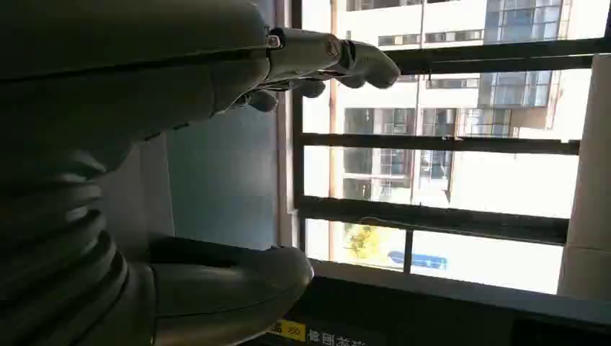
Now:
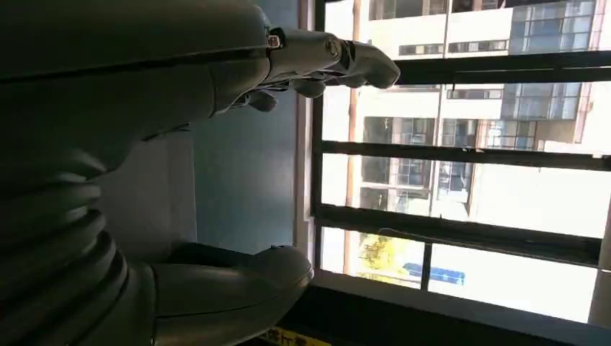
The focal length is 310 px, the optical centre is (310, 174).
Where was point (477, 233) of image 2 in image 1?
[456, 219]
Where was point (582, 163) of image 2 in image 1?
[553, 148]
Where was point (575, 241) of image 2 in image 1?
[548, 222]
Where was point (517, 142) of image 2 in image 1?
[494, 129]
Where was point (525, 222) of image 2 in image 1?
[502, 206]
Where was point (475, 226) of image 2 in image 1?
[454, 212]
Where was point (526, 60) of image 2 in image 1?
[500, 50]
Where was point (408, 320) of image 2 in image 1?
[379, 301]
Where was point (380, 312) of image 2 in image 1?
[353, 295]
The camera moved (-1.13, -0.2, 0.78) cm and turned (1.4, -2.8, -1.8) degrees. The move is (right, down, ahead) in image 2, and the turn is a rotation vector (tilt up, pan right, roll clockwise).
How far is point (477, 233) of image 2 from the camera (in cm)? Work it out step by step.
Same point in image 1: (456, 219)
Lens distortion: small
With the camera's turn undone = (456, 219) rotated by (-1.4, 2.8, 1.8) degrees = (474, 233)
Shift in x = 474 - 477 = -3 px, too small to triangulate
Depth ≈ 211.9 cm
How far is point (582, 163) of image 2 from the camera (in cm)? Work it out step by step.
Same point in image 1: (553, 148)
Lens distortion: small
With the camera's turn undone = (553, 148) rotated by (-1.4, 2.8, 1.8) degrees = (579, 163)
Shift in x = 579 - 582 = -3 px, too small to triangulate
Depth ≈ 187.2 cm
